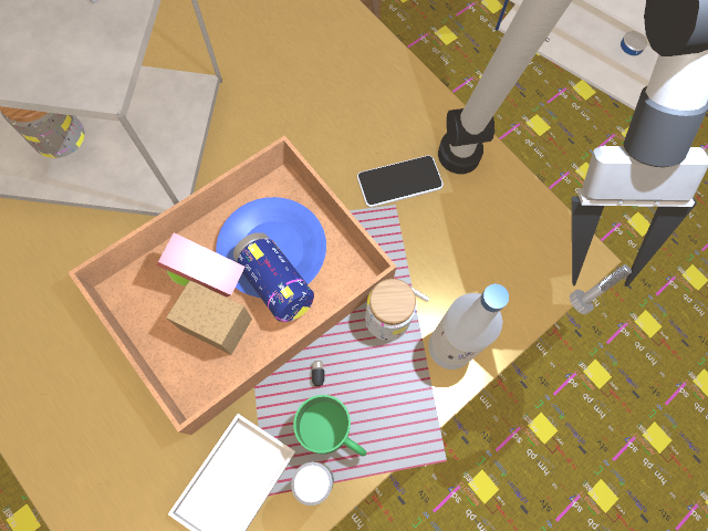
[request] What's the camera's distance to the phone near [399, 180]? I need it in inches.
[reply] 40.6
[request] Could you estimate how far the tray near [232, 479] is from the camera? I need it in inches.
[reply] 34.1
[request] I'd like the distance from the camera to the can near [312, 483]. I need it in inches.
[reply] 29.2
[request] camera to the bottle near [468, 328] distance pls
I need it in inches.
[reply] 28.7
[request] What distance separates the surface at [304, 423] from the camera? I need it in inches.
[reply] 35.2
